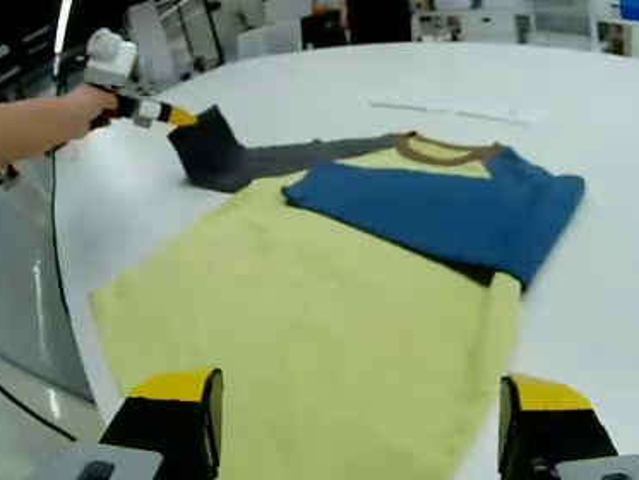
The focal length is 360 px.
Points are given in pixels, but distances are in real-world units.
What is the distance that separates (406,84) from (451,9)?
6.706 feet

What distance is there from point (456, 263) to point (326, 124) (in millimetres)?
394

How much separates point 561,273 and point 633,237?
0.270 ft

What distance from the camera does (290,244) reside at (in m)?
0.327

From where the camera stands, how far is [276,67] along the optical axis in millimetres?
1218

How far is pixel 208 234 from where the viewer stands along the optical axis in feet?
1.247

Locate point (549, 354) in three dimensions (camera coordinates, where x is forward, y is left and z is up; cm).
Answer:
(17.5, -13.2, -7.1)

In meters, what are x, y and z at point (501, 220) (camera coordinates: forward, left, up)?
(0.270, -0.148, 0.014)

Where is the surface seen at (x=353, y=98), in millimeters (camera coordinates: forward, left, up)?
(669, -65, 275)

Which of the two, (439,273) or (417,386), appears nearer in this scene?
(417,386)

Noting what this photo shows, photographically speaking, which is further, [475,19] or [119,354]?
[475,19]

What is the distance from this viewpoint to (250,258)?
326mm

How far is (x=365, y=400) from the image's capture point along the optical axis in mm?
191

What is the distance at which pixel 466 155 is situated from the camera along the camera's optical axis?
37.8 cm

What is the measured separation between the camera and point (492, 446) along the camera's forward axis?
0.482 ft

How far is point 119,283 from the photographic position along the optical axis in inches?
13.93

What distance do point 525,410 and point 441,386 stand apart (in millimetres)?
114

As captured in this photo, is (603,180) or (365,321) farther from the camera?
(603,180)

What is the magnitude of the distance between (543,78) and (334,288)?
23.90 inches

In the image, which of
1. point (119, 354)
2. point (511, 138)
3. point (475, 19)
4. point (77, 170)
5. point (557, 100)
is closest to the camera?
point (119, 354)

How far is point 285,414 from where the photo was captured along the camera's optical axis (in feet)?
0.648

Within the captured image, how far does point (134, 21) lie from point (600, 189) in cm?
574.1

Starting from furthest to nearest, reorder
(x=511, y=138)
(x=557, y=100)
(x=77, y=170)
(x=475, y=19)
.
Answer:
(x=475, y=19) > (x=77, y=170) > (x=557, y=100) > (x=511, y=138)
